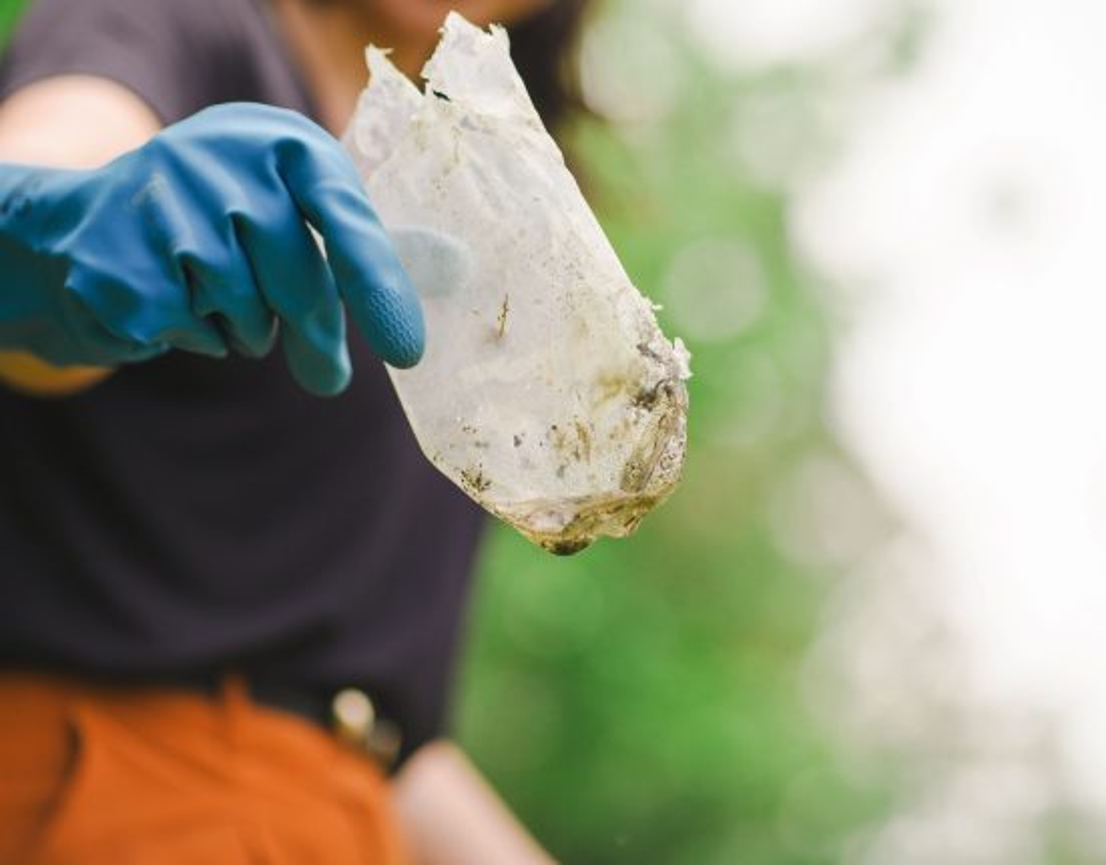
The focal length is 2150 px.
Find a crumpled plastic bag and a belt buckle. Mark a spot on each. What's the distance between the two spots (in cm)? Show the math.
Crumpled plastic bag: at (516, 306), depth ≈ 78.2 cm
Belt buckle: at (364, 727), depth ≈ 108.6 cm
Difference across the image ≈ 21.2 cm
Depth difference = 108.6 - 78.2 = 30.4 cm
Distance = √(difference across the image² + depth difference²) = √(21.2² + 30.4²) = 37.1 cm
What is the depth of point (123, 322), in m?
0.736
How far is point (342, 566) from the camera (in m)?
1.089
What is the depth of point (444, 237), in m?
0.786
